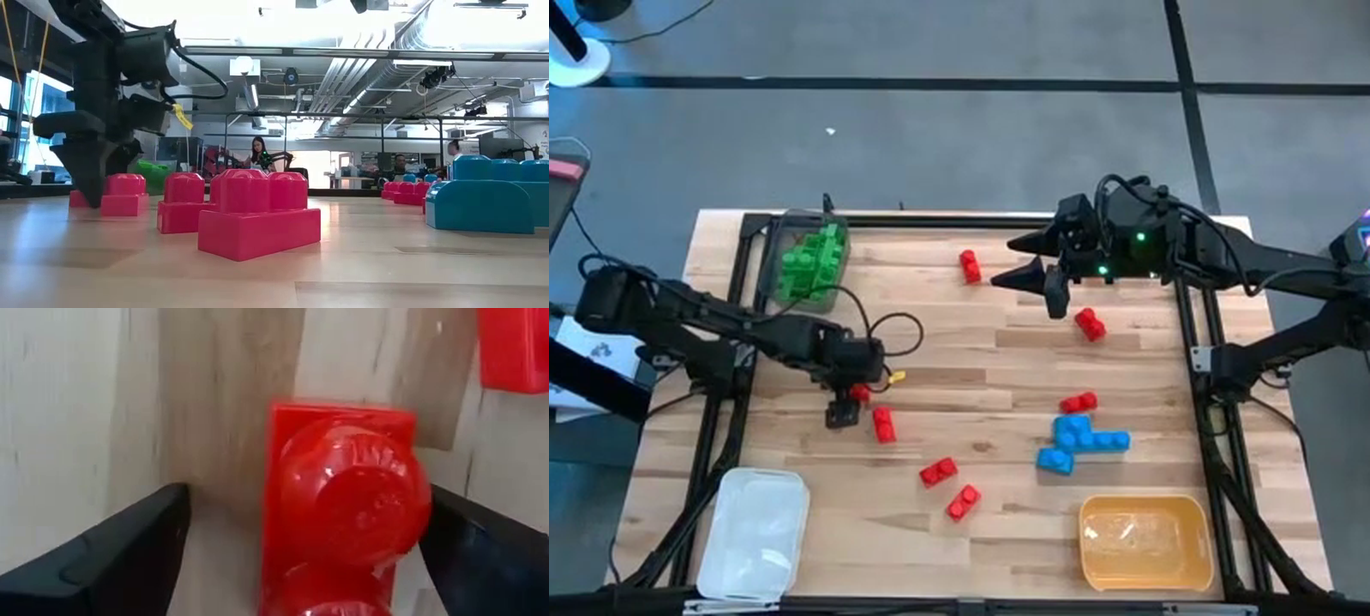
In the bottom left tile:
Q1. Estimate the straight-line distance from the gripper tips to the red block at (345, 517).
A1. The distance separating the red block at (345, 517) from the fingertips is 38 millimeters.

